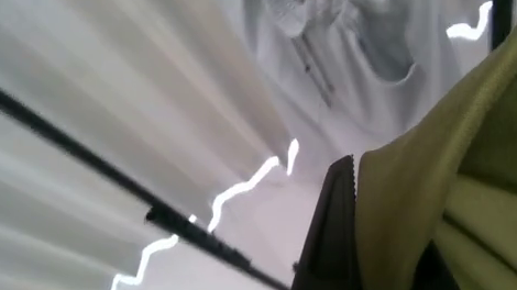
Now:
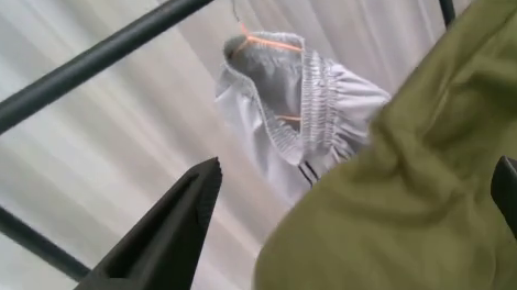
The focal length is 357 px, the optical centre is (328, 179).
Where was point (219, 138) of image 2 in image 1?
[205, 2]
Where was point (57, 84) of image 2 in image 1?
out of view
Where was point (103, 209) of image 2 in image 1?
[80, 74]
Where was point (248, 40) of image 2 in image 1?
out of view
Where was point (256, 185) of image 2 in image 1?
[247, 61]
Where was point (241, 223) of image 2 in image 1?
[230, 101]
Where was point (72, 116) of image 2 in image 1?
out of view
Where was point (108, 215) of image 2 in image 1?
[86, 82]
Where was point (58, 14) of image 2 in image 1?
out of view
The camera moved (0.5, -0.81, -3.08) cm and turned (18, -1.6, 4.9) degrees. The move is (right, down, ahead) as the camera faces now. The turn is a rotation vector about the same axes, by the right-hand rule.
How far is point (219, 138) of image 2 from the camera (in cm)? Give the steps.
Same point in image 1: (205, 2)
Lens distortion: small
Corrected for the turn = (205, 2) rotated by (-18, 1.6, -4.9) degrees = (218, 137)
Parallax in x = 218 - 219 = -1 px, too small to triangulate
Depth ~ 118.6 cm
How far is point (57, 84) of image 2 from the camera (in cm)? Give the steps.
Same point in image 1: out of view, so can't triangulate
Depth ~ 39.3 cm
